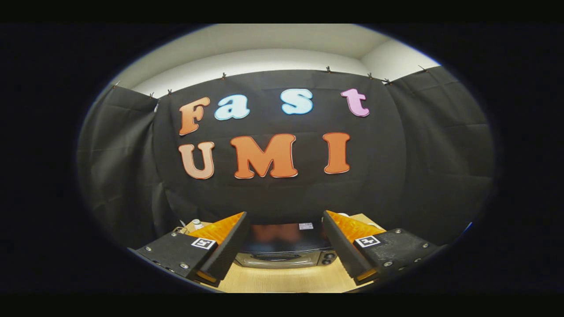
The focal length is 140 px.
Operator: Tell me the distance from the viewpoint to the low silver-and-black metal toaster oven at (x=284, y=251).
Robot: 0.415 meters
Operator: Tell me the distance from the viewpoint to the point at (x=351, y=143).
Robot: 0.942 meters
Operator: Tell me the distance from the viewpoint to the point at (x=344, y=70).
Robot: 1.137 meters
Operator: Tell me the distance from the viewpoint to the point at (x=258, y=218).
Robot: 0.980 meters
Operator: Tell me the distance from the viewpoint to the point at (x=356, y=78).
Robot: 0.929 meters
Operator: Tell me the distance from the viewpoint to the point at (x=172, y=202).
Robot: 0.991 meters
